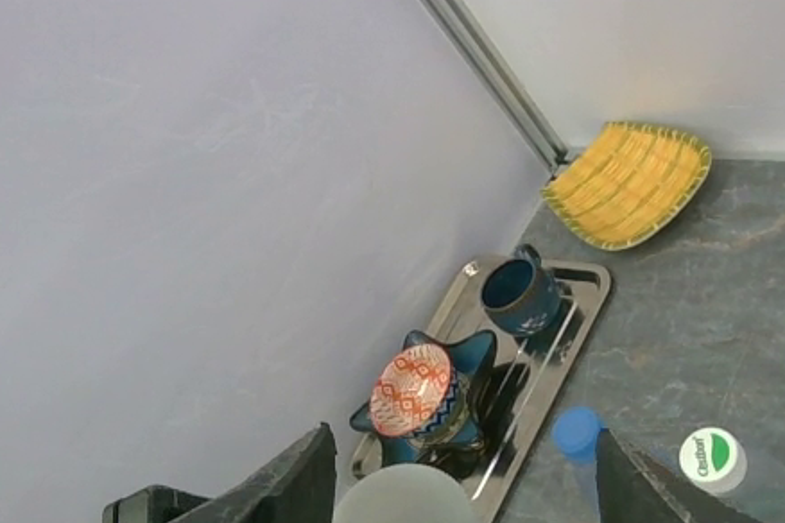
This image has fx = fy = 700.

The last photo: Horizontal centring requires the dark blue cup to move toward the left.
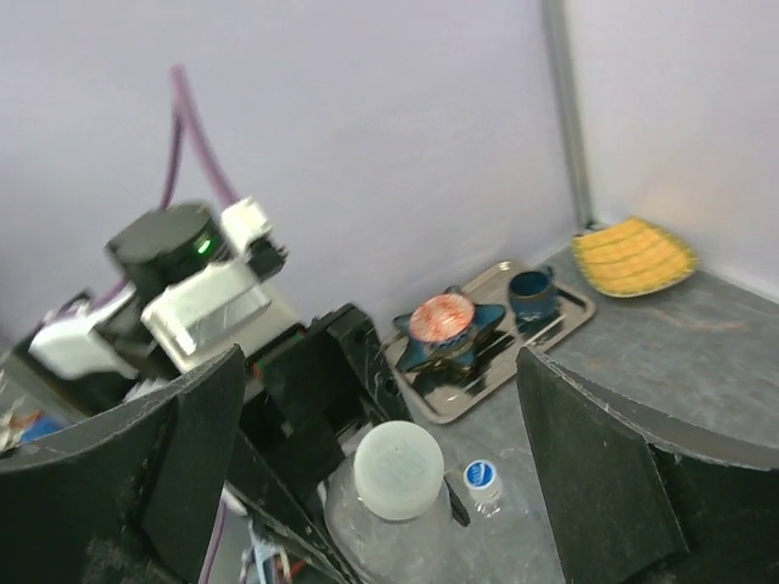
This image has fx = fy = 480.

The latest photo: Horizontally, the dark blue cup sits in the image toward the right.
